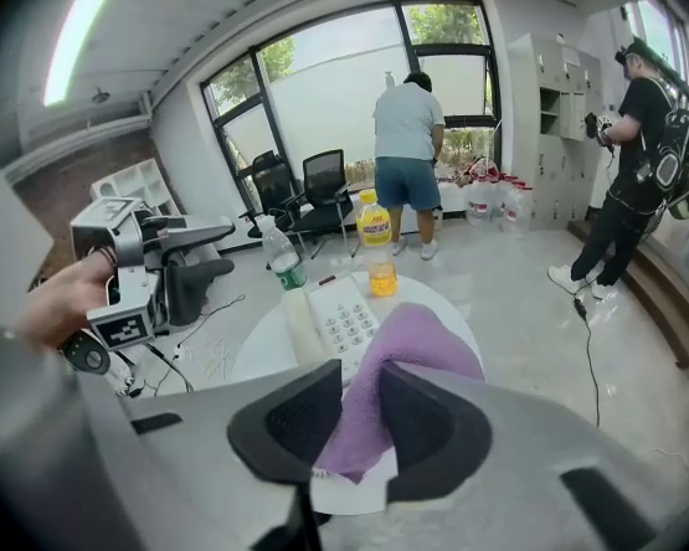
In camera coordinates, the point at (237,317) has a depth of 67.1 inches.
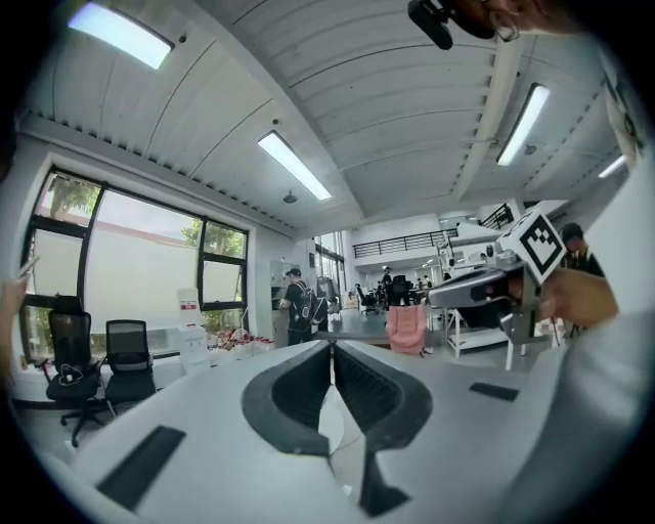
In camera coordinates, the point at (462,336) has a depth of 89.3 inches.
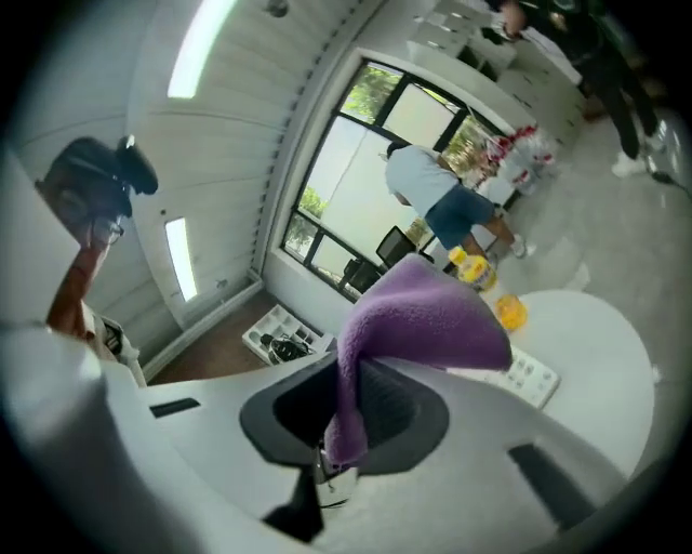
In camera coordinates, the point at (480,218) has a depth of 38.2 inches.
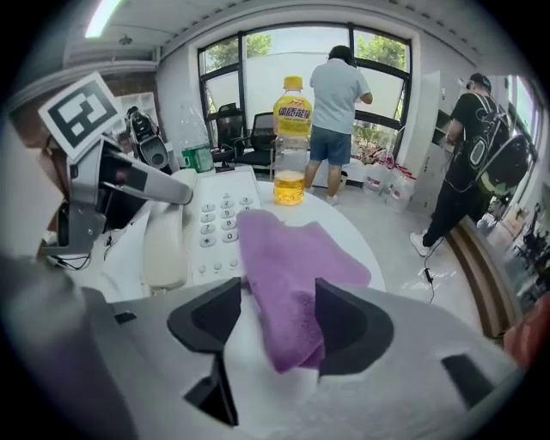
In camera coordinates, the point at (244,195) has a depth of 7.8 inches.
